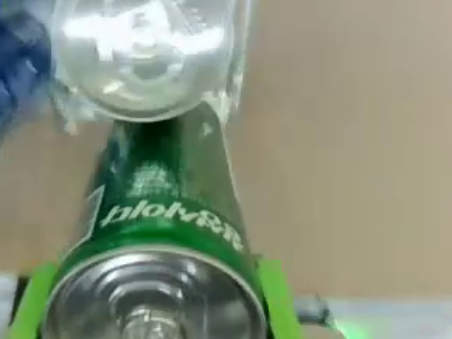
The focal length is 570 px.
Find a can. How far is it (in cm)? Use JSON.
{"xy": [154, 322], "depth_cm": 10.8}
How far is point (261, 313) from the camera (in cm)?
10.8
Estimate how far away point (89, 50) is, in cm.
14.3
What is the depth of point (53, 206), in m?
0.334
